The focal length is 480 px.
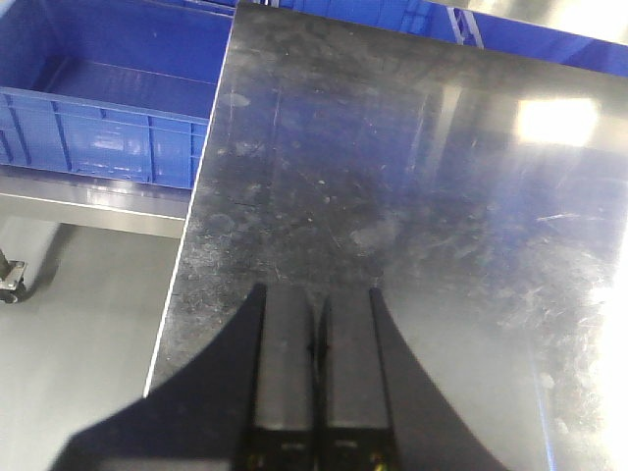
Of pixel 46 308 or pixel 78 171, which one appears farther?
pixel 46 308

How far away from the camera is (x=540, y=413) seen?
11.45 inches

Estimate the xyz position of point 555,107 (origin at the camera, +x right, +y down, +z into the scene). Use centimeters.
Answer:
(26.7, -11.3, 51.5)

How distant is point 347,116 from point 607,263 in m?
0.240

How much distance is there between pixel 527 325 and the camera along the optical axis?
330 millimetres

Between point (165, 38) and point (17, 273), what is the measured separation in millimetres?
572

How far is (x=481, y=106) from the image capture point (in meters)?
0.485

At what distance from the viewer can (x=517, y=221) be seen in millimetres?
391

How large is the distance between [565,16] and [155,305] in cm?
98.5

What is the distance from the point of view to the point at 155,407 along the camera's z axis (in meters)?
0.070

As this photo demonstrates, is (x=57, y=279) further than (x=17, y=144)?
Yes

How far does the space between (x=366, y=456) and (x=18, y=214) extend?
2.859 feet

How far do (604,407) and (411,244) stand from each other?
0.154 meters

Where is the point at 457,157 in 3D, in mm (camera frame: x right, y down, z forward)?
(136, -50, 426)

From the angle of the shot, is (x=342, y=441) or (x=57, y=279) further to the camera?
(x=57, y=279)

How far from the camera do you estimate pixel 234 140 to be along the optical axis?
385mm

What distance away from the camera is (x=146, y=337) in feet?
3.601

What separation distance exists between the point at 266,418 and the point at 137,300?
3.784 feet

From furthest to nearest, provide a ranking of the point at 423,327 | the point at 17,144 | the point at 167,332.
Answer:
the point at 17,144 → the point at 423,327 → the point at 167,332

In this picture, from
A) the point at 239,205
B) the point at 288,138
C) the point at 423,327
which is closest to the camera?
the point at 423,327

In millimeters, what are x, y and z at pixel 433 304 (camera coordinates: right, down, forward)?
(88, 60, 325)

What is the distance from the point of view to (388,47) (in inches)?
20.44

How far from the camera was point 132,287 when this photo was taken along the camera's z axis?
3.837ft
